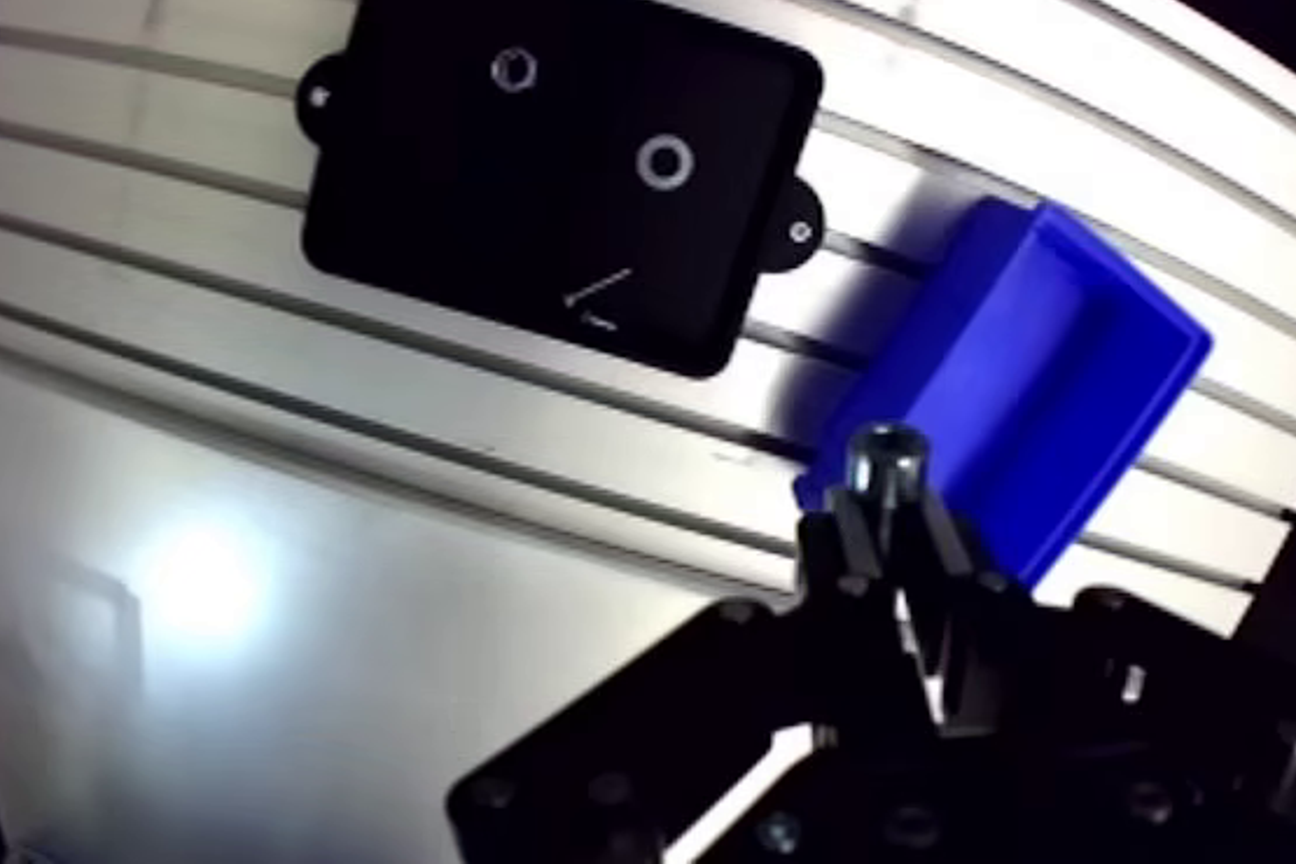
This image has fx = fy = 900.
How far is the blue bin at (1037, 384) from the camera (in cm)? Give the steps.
Real span ≈ 12.1 cm
Opposite edges: (891, 329), (1117, 483)
Span in pixels = √((1117 − 891)² + (483 − 329)²) = 273 px
Depth = focal length × real span / span in pixels = 900 × 12.1 / 273 = 39.9 cm
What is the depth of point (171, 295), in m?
0.380
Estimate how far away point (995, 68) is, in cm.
37.1
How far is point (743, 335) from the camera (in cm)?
40.9
